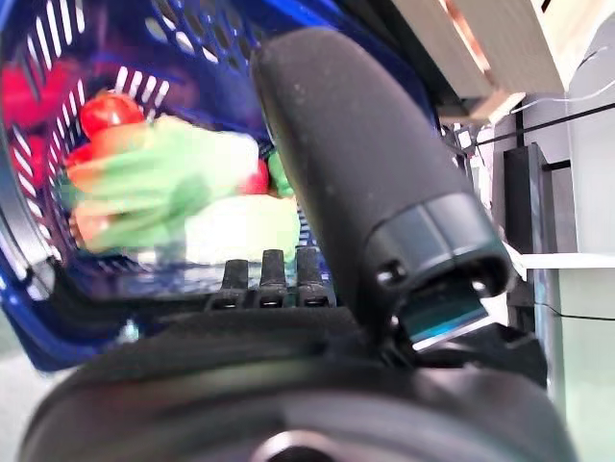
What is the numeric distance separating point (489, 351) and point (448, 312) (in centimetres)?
1.0

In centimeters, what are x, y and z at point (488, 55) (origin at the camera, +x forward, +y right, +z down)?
(30.0, 18.9, -17.4)

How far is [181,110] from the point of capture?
378mm

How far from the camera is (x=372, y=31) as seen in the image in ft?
1.05

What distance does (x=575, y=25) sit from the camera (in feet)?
0.95

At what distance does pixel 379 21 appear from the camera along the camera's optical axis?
1.057 feet

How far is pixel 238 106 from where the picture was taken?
0.39 metres

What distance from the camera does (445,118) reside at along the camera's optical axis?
411 mm

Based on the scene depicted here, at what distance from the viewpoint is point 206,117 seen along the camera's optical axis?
1.309 feet

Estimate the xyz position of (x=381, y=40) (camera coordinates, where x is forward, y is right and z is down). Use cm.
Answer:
(32.9, 8.7, -20.6)

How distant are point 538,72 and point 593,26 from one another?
0.07 m

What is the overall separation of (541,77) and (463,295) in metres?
0.35

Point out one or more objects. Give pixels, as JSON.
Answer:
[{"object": "cabbage", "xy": [193, 207]}]

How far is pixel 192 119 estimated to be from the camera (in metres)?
0.40

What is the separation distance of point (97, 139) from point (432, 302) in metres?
0.40
